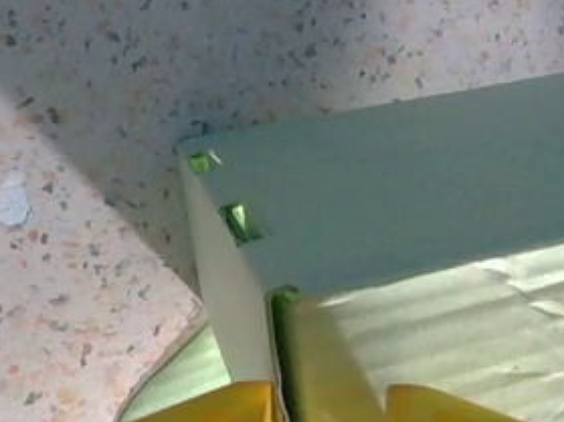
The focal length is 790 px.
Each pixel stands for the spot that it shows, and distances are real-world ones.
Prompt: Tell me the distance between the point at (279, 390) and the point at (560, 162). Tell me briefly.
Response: Roughly 7.0 centimeters in a straight line.

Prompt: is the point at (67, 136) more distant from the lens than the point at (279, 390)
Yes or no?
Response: Yes.

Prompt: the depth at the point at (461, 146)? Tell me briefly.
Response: 15.6 centimeters from the camera.

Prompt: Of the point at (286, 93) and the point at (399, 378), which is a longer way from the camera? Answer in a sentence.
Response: It would be the point at (286, 93).

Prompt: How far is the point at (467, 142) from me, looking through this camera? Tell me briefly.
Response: 15.9 centimeters from the camera.

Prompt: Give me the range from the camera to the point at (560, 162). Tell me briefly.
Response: Roughly 13.8 centimeters.

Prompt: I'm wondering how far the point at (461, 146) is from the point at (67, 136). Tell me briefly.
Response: Just about 8.1 centimeters.

